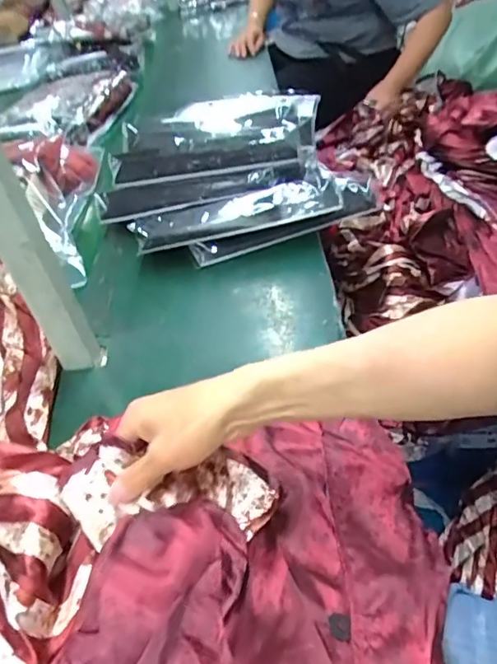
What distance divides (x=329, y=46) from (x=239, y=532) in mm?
1434

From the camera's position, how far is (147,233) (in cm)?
73.0

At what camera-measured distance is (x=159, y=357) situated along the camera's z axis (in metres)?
0.661

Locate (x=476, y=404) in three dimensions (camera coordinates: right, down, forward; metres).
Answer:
(0.168, 0.054, 0.384)

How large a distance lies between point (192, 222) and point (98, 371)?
252 millimetres

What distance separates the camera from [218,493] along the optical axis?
0.425 metres

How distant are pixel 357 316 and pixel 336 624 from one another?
620mm

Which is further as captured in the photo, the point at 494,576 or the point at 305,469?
the point at 494,576

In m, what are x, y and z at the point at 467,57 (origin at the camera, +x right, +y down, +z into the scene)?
(0.704, -0.881, 1.676)

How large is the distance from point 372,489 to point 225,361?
0.839ft

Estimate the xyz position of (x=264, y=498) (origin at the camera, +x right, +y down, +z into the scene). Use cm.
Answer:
(1.3, 14.0, 43.7)

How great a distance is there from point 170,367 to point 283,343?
0.144 metres

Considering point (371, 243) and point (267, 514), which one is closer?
point (267, 514)

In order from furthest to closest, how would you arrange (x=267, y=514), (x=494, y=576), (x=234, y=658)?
(x=494, y=576)
(x=267, y=514)
(x=234, y=658)

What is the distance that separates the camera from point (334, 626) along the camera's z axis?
1.193 feet

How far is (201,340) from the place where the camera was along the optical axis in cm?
66.0

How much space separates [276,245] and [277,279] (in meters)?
0.081

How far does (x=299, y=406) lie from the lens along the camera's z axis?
15.50 inches

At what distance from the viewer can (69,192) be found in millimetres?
989

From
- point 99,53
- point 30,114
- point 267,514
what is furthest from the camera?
point 99,53

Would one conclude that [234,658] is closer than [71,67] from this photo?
Yes

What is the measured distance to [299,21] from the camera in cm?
146.0

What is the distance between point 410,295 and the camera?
0.878 metres
